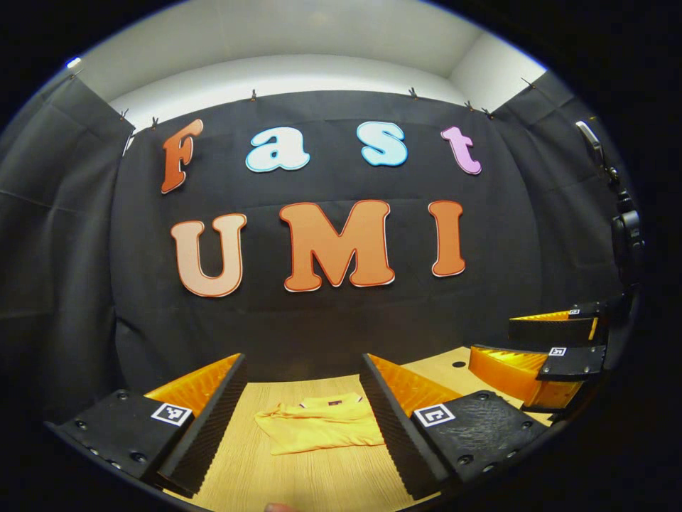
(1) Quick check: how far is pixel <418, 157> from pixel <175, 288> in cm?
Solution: 110.1 centimetres
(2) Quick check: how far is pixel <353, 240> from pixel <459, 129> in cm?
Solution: 88.7 centimetres
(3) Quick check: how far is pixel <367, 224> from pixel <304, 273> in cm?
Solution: 28.5 centimetres
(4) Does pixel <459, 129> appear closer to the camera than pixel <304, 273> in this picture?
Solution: No
